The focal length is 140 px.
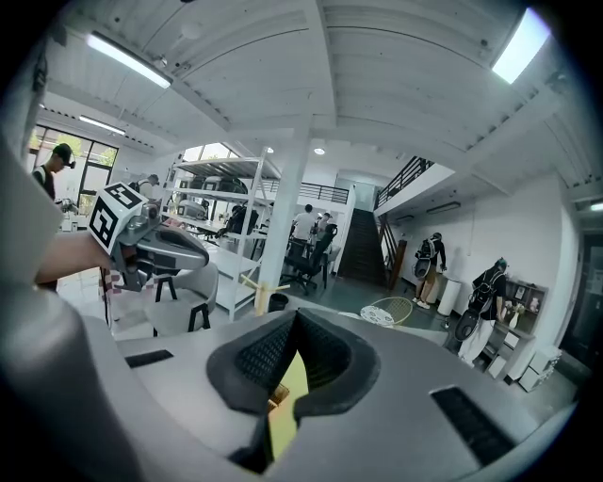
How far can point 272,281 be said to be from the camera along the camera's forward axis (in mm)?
1860

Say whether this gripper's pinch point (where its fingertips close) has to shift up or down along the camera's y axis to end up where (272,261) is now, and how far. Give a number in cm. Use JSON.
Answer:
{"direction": "down", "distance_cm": 24.8}

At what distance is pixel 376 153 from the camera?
555.6 centimetres

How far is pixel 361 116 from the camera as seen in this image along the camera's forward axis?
1453 mm

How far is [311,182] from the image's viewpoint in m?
6.936

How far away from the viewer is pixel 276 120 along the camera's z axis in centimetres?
182.4

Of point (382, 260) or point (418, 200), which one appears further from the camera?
point (382, 260)

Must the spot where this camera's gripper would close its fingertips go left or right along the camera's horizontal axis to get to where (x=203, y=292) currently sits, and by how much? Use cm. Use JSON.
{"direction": "left", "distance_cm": 76.5}

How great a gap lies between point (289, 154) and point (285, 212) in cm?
81.2

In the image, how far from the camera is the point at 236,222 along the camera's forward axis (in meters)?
1.394

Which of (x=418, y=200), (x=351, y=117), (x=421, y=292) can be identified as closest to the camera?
(x=351, y=117)

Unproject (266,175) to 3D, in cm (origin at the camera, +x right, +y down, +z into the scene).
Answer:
(-47.5, -88.8, 188.7)

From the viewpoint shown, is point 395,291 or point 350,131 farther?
point 395,291

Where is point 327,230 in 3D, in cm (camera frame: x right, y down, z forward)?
(40.1, -12.2, 205.5)

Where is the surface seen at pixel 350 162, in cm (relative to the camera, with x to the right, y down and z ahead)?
(236.1, -359.3, 605.6)

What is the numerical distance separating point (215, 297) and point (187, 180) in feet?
6.921

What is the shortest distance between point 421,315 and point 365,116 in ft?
10.641

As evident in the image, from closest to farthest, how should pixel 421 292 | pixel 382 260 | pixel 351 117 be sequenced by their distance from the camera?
1. pixel 351 117
2. pixel 421 292
3. pixel 382 260

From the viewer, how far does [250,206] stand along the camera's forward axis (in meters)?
1.399

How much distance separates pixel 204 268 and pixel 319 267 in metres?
1.586

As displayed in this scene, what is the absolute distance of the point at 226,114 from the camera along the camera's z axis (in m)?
1.790

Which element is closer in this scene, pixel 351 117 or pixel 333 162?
pixel 351 117

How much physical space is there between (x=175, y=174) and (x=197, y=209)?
4084 millimetres

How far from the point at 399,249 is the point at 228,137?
14.649 ft

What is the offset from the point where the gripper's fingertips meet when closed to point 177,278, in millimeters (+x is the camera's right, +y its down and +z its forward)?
(-1015, 280, 848)

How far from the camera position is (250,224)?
150.1 cm

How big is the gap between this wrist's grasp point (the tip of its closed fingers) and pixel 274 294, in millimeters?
1974
